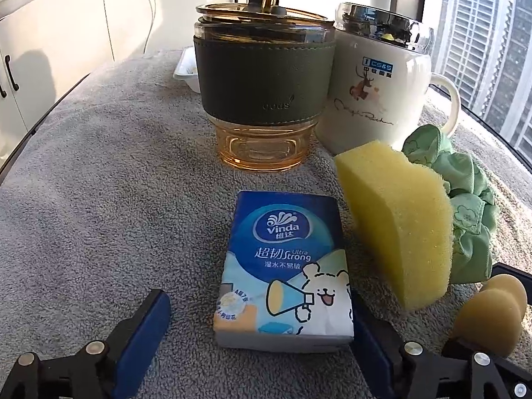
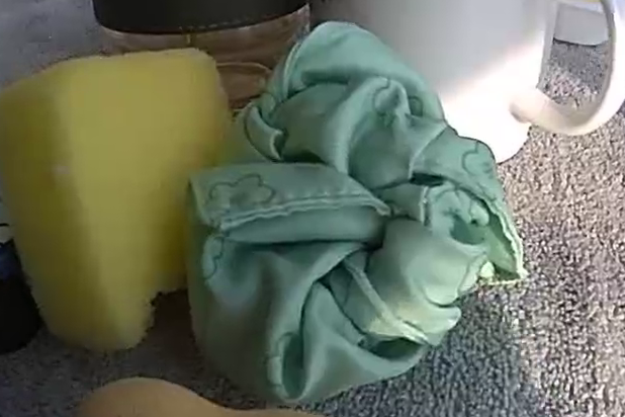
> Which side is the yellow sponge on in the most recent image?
left
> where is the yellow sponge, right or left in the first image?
right
